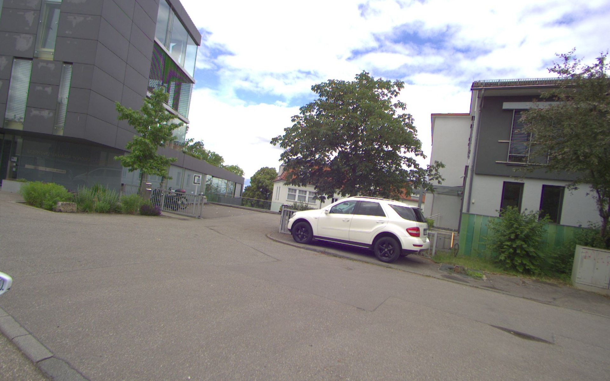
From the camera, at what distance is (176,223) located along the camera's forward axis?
473 inches

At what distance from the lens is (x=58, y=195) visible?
10618mm

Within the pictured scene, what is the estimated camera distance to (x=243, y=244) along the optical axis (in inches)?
360

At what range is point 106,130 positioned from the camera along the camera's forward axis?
15.3 m

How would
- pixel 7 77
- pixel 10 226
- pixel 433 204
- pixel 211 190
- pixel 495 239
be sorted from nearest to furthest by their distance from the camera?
pixel 10 226, pixel 495 239, pixel 7 77, pixel 433 204, pixel 211 190

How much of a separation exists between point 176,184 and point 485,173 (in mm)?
21184

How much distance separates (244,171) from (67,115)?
201 feet

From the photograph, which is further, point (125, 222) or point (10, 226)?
point (125, 222)

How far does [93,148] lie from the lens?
17339mm

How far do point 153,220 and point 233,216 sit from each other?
8996mm

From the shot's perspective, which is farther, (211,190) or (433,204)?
(211,190)

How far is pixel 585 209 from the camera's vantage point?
13.3 m

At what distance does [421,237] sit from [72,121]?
49.9ft

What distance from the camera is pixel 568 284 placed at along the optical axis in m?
9.22

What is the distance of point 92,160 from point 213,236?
11.9m

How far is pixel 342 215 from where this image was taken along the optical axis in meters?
9.93

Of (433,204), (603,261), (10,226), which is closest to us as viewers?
(10,226)

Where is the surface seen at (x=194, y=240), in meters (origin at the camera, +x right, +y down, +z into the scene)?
(-3.05, 1.10, 8.56)

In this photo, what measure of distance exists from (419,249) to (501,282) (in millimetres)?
2281

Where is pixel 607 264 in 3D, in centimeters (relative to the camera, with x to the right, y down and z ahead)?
(833, 175, 867)

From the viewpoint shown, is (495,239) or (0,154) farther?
(0,154)

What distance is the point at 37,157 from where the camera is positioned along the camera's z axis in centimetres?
1727

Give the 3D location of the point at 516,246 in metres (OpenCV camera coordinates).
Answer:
(6.69, 1.45, 9.98)
